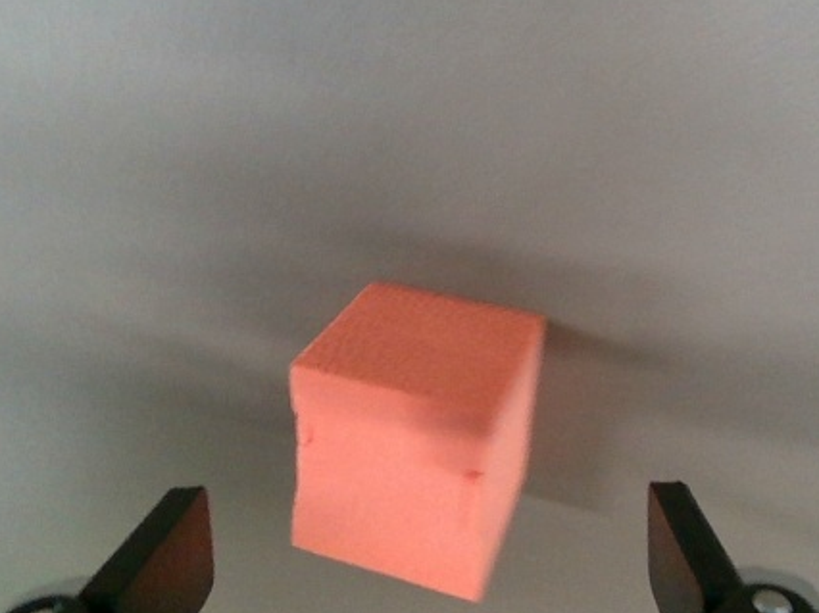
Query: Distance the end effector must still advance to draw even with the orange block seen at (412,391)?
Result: The orange block seen at (412,391) is 0.031 meters ahead.
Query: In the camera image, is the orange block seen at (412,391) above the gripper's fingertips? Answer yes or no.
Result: Yes.
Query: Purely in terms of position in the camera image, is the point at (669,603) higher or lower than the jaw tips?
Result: The point at (669,603) is lower in the camera image.
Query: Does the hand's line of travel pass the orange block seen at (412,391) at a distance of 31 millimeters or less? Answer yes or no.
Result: yes
